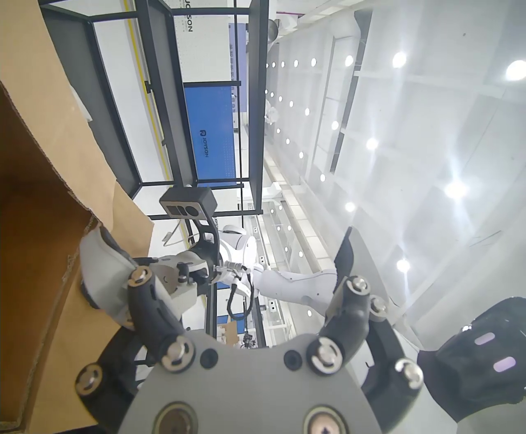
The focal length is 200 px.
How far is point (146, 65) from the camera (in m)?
2.285
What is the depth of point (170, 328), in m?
0.067
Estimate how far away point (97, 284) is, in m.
0.073
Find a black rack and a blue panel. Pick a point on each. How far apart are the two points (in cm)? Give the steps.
Black rack: pixel (257, 102), depth ≈ 71.4 cm
Blue panel: pixel (214, 123), depth ≈ 267.7 cm
Difference across the image ≈ 103.7 cm
Depth difference = 267.7 - 71.4 = 196.3 cm
Straight-line distance = √(difference across the image² + depth difference²) = √(103.7² + 196.3²) = 222.0 cm
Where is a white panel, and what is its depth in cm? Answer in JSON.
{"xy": [201, 41], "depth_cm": 210.0}
